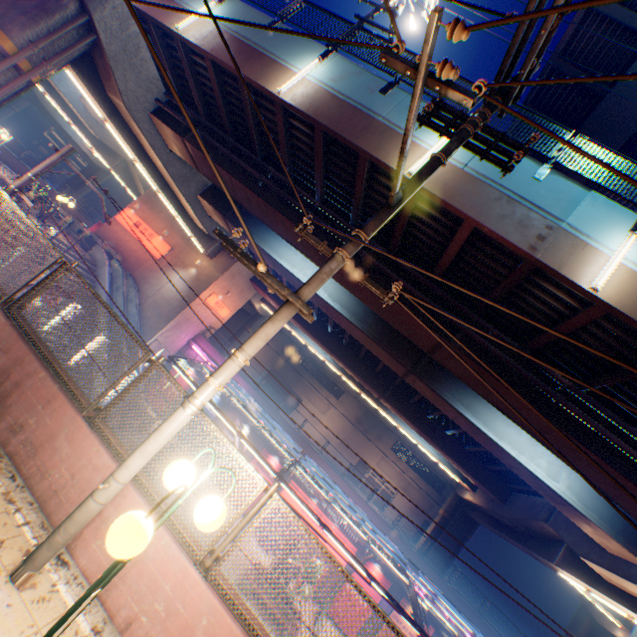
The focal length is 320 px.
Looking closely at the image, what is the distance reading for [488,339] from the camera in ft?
33.9

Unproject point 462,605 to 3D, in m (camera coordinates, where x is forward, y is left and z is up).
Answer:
(21.72, -9.81, -19.58)

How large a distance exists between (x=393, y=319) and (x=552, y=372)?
17.0 ft

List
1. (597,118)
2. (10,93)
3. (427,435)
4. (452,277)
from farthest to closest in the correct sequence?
1. (427,435)
2. (597,118)
3. (10,93)
4. (452,277)

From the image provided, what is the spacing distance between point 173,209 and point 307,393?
109 ft

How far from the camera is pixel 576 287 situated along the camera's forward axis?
23.7ft

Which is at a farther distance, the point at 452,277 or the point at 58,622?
the point at 452,277

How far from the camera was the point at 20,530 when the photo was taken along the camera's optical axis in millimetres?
3711

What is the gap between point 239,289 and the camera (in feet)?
98.5

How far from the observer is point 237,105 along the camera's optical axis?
39.7 ft

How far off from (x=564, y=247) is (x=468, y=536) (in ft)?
111

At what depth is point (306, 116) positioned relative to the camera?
955 cm

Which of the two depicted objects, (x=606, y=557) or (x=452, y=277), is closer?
(x=452, y=277)

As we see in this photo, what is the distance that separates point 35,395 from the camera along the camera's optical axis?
4.61 metres

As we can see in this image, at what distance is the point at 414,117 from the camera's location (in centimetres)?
328

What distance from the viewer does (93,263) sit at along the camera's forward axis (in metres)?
22.1

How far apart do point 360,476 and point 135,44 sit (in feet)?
159

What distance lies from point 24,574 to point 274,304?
1079 inches

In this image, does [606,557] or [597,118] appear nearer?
[606,557]

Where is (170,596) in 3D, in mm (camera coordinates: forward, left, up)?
(3697, 1716, -3229)

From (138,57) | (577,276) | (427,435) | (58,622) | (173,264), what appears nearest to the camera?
(58,622)

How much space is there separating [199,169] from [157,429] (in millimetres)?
15462

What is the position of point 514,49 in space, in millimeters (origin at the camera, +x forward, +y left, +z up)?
(4551, -2794, 3847)
